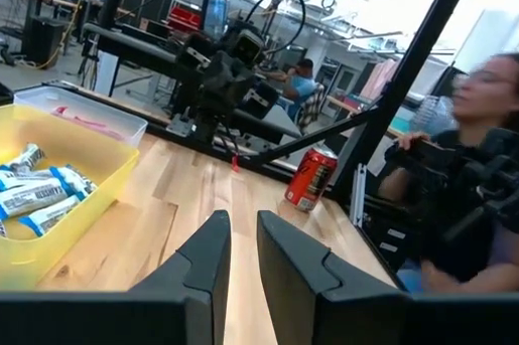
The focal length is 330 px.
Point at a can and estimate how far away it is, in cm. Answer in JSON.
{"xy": [317, 167], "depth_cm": 61.4}
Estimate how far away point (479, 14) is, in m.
3.201
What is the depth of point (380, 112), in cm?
70.8
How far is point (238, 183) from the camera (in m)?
0.664
